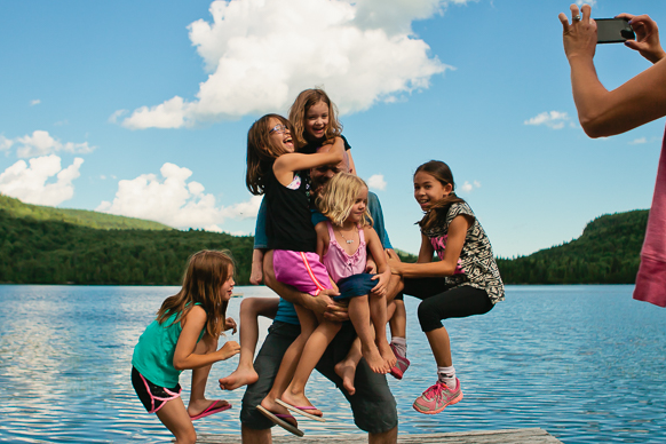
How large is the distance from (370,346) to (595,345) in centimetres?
3000

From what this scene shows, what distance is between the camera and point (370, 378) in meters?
4.83

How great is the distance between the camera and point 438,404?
5.06m

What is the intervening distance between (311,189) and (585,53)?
2523 mm

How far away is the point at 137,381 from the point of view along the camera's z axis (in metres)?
4.80

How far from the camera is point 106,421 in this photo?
13403 millimetres

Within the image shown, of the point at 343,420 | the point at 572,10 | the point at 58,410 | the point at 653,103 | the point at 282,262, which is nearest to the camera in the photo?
the point at 653,103

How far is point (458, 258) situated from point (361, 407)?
1.29m

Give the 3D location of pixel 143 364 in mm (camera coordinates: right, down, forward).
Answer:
(-1339, 1006, 4773)

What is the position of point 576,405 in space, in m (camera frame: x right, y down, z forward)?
(5.86, 4.43, 16.47)

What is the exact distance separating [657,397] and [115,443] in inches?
539

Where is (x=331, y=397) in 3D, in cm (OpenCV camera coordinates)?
(-4, 398, 1540)

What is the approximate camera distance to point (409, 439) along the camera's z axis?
24.0 ft

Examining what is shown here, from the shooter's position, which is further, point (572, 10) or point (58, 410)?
point (58, 410)

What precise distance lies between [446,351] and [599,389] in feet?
52.1

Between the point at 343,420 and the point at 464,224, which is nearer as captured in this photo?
the point at 464,224

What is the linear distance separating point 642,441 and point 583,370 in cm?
1070

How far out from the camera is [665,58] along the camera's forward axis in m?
1.96

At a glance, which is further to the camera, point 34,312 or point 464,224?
point 34,312

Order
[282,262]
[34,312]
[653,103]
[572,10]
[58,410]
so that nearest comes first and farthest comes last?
[653,103], [572,10], [282,262], [58,410], [34,312]

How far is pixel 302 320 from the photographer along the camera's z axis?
4.64 metres

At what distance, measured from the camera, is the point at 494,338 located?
34068mm

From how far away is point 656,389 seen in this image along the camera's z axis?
754 inches
